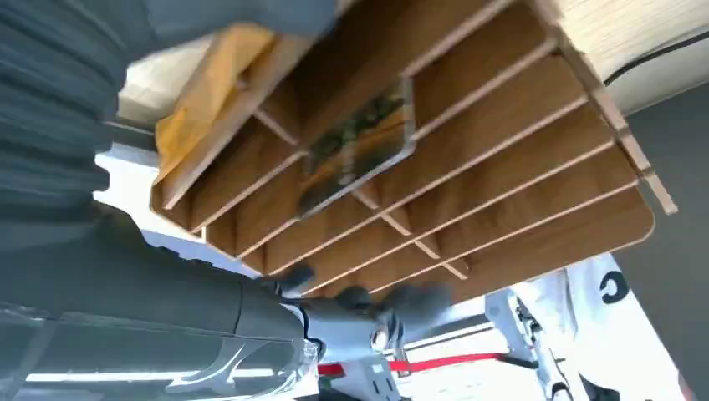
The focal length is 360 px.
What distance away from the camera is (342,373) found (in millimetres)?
1374

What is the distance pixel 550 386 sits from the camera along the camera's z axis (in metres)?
1.690

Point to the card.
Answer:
(357,144)
